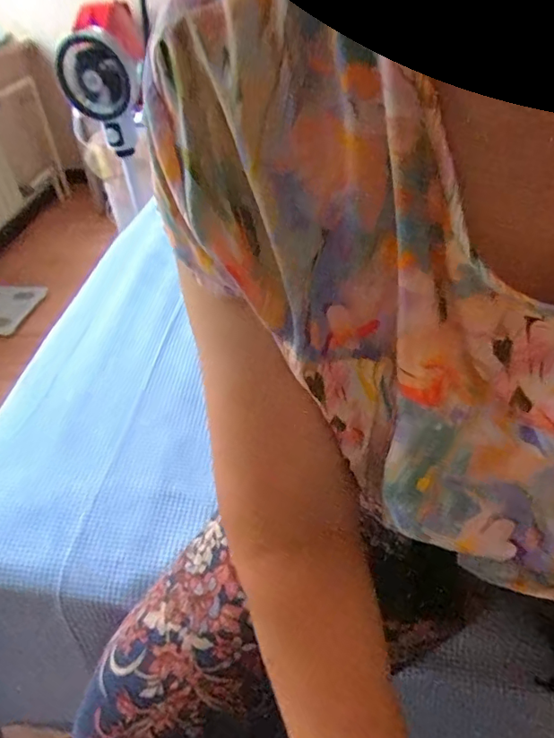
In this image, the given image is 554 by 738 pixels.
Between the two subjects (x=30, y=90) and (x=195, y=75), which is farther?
(x=30, y=90)

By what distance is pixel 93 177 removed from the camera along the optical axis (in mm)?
1986

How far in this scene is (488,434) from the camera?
0.823ft

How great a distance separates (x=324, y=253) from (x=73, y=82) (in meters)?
1.394

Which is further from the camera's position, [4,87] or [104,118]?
[4,87]

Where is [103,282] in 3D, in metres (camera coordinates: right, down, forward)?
(-0.289, -0.144, 0.849)

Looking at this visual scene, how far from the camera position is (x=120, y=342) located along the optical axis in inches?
29.52

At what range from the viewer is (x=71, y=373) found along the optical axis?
0.708 meters

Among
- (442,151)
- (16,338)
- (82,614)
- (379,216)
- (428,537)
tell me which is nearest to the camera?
(442,151)

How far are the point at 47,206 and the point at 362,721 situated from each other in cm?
234.2

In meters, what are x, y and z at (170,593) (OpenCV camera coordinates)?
(-0.085, 0.179, 0.406)

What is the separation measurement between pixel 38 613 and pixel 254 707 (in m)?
0.405

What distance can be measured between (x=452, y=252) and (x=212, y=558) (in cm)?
31.0

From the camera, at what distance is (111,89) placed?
1.354 metres

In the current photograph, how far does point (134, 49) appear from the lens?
1878 millimetres

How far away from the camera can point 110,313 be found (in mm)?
796

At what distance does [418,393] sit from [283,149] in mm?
124

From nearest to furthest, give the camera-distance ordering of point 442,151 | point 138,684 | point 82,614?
1. point 442,151
2. point 138,684
3. point 82,614

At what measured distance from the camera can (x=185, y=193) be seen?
228 mm

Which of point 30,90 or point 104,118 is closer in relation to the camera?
point 104,118

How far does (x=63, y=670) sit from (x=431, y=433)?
0.674 m

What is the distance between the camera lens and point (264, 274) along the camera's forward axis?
0.236 m

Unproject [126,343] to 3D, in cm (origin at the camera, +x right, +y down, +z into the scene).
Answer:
(-22.0, -3.7, 74.8)
